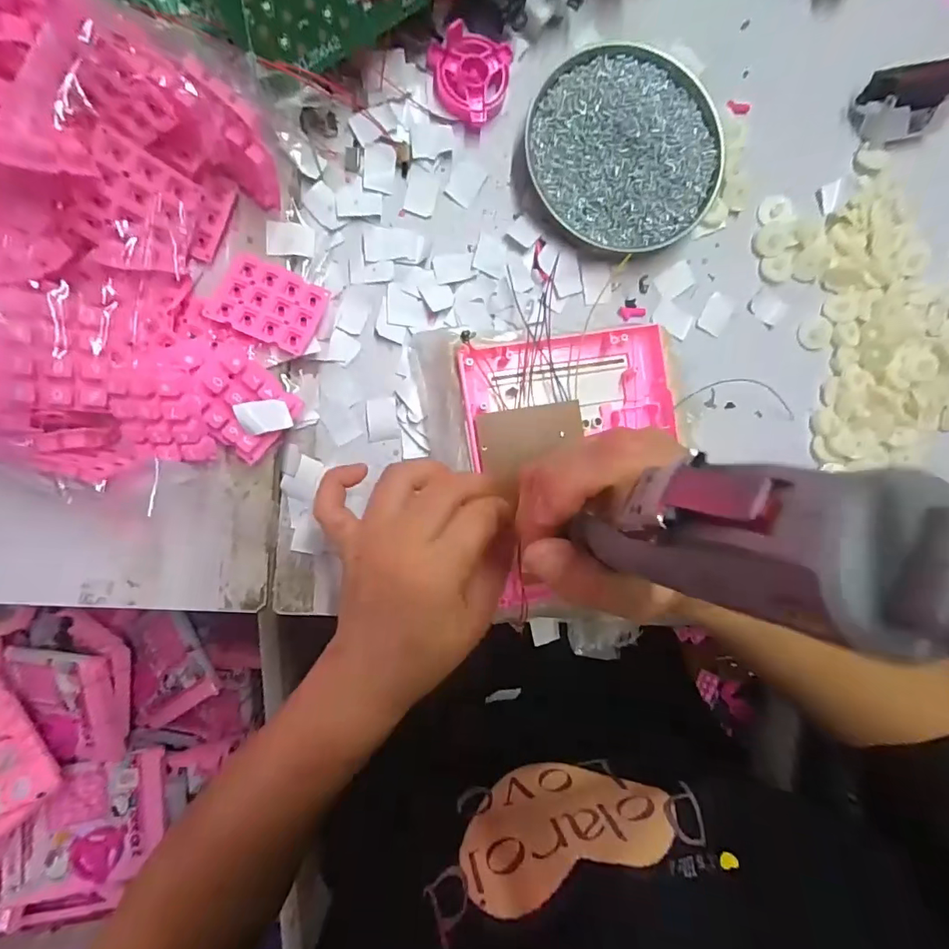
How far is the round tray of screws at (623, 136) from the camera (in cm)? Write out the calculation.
Opposite edges: (623, 42), (623, 255)
Actual size ~ 14.7 cm
Size in the image = 255 - 42 = 213 px
Focal length ~ 500 px
Distance = focal length * actual size / size in the image = 500 * 14.7 / 213 = 34.5 cm
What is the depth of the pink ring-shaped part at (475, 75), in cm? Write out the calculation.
Opposite edges: (464, 23), (464, 125)
Actual size ~ 6.8 cm
Size in the image = 125 - 23 = 102 px
Distance = focal length * actual size / size in the image = 500 * 6.8 / 102 = 33.3 cm
